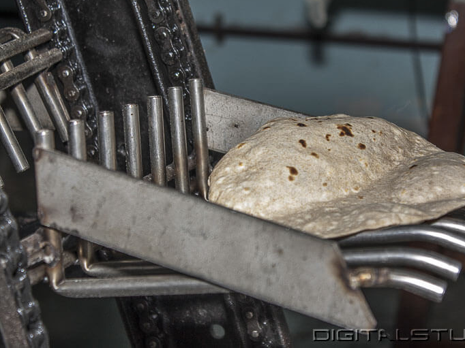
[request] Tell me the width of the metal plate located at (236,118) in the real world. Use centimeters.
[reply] Best guess: 3.4 centimeters.
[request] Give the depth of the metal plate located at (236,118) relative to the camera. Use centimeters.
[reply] It's about 66.6 centimeters away.
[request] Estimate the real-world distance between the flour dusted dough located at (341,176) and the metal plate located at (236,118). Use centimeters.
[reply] Just about 11.6 centimeters.
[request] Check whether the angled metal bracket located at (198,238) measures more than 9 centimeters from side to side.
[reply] no
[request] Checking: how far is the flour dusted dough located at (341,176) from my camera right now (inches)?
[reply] About 23.0 inches.
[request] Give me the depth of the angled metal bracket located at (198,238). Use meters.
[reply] Maybe 0.504 meters.
